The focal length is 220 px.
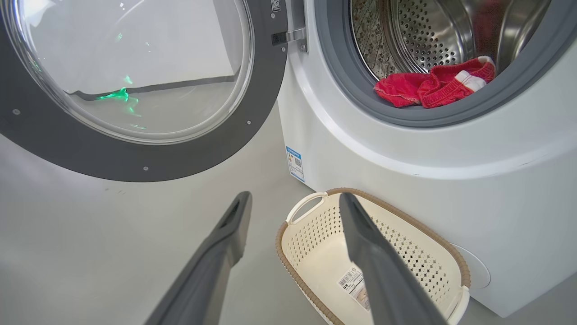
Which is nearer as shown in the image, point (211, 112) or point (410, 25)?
point (211, 112)

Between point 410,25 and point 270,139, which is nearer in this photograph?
point 410,25

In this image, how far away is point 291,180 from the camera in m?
0.771

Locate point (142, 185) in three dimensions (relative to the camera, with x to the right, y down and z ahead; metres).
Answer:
(-0.560, 0.016, 0.846)

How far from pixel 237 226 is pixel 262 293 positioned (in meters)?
0.465

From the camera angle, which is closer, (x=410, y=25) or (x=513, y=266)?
(x=513, y=266)

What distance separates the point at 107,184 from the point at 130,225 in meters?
0.317

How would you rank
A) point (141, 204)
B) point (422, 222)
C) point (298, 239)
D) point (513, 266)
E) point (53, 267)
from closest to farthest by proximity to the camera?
point (513, 266) < point (422, 222) < point (298, 239) < point (53, 267) < point (141, 204)

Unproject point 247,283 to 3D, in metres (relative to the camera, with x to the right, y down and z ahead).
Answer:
(-0.093, 0.237, 0.509)

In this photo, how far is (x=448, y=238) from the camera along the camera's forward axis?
38.2 cm

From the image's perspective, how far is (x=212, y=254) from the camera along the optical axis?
2.91 inches

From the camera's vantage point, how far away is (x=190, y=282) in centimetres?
6.5

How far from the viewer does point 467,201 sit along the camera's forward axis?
321 mm

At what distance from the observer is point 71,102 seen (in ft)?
0.931

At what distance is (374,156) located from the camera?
433mm

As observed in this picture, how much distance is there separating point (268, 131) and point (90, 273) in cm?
81.6

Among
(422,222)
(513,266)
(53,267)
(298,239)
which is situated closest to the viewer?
(513,266)

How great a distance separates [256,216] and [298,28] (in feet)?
1.585

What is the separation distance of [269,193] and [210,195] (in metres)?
0.208

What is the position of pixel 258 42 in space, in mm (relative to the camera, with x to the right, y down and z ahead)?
(-51, -246, 385)

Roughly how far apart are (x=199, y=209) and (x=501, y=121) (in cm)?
73.1

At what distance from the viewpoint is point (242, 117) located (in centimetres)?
43.8

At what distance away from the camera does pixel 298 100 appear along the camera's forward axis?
1.671 ft
